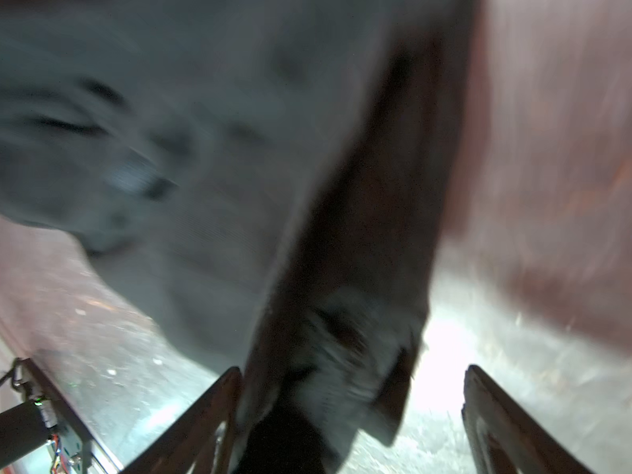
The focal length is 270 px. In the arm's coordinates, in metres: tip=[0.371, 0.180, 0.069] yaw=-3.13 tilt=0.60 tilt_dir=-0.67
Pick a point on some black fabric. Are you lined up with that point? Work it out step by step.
Black fabric: at (232, 141)
Where the gripper would land if it went straight down: (391, 327)
Gap right in the picture ≈ -0.076 m
Gap up in the picture ≈ 0.089 m
Picture right, in the arm's axes = (cos(yaw), sin(yaw)) = (cos(-3.13), sin(-3.13)) = (-1.000, -0.012)
Picture up, in the arm's axes = (-sin(yaw), cos(yaw)) = (0.012, -1.000)
Move = gap right * picture right + gap up * picture up = -0.076 * (-1.000, -0.012) + 0.089 * (0.012, -1.000) = (0.077, -0.088) m
Target = tip + move = (0.371, 0.180) + (0.077, -0.088) = (0.448, 0.092) m
Length of the move = sqrt(0.077^2 + (-0.088)^2) = 0.117 m
Lined up (within 0.02 m)? 0.117 >= 0.02, so no
